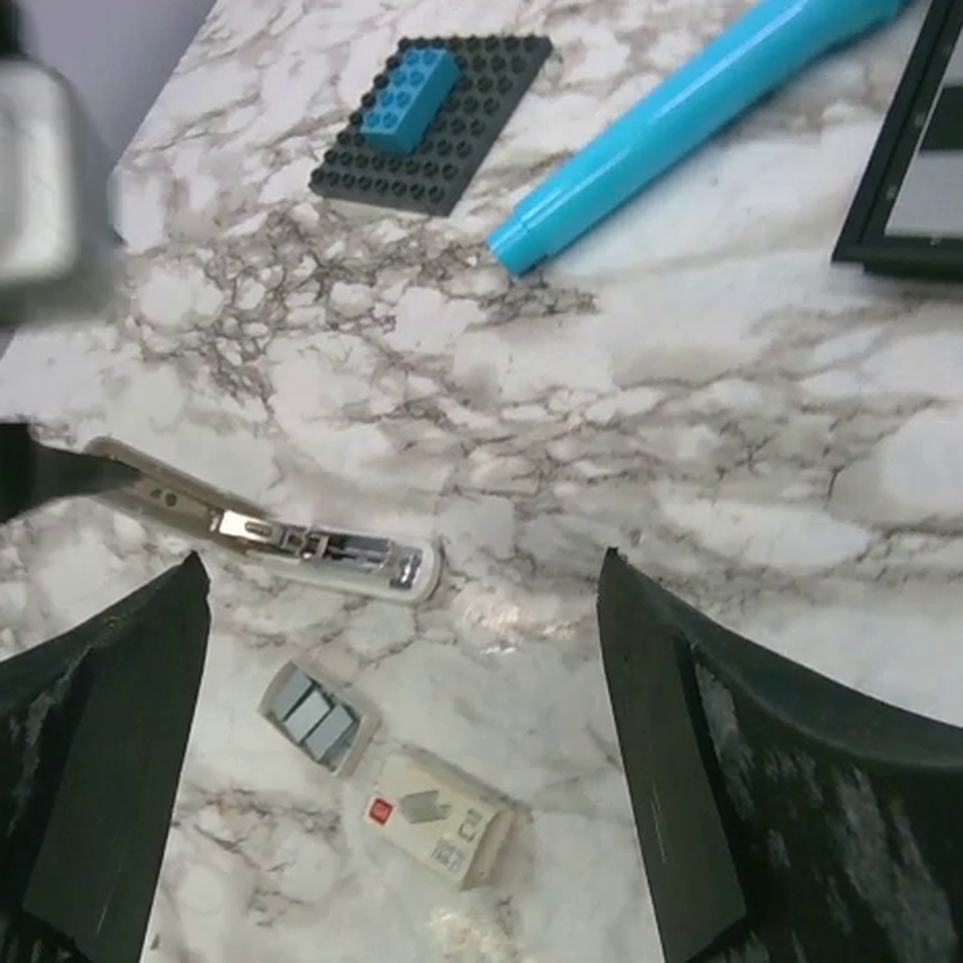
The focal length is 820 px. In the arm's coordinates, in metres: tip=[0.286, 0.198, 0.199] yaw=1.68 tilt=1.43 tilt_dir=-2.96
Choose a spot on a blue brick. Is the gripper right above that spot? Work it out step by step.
Blue brick: at (399, 119)
Going straight down, the gripper lands at: (688, 764)
Error right in the picture ≈ -0.095 m
Error up in the picture ≈ 0.376 m
Picture right, in the arm's axes = (cos(yaw), sin(yaw)) = (cos(1.68), sin(1.68)) = (-0.109, 0.994)
Picture up, in the arm's axes = (-sin(yaw), cos(yaw)) = (-0.994, -0.109)
Move = error right × picture right + error up × picture up = -0.095 × (-0.109, 0.994) + 0.376 × (-0.994, -0.109) = (-0.363, -0.135) m
New position = tip + move = (0.286, 0.198) + (-0.363, -0.135) = (-0.077, 0.063) m
Distance to move = √((-0.363)² + (-0.135)²) = 0.387 m
Lined up (within 0.02 m)? 0.387 ≥ 0.02, so no
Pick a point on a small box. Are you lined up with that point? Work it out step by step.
Small box: at (426, 806)
Going straight down, the gripper lands at: (688, 764)
Error right in the picture ≈ -0.098 m
Error up in the picture ≈ -0.006 m
Picture right, in the arm's axes = (cos(yaw), sin(yaw)) = (cos(1.68), sin(1.68)) = (-0.109, 0.994)
Picture up, in the arm's axes = (-sin(yaw), cos(yaw)) = (-0.994, -0.109)
Move = error right × picture right + error up × picture up = -0.098 × (-0.109, 0.994) + (-0.006) × (-0.994, -0.109) = (0.017, -0.097) m
New position = tip + move = (0.286, 0.198) + (0.017, -0.097) = (0.303, 0.101) m
Distance to move = √(0.017² + (-0.097)²) = 0.098 m
Lined up (within 0.02 m)? 0.098 ≥ 0.02, so no
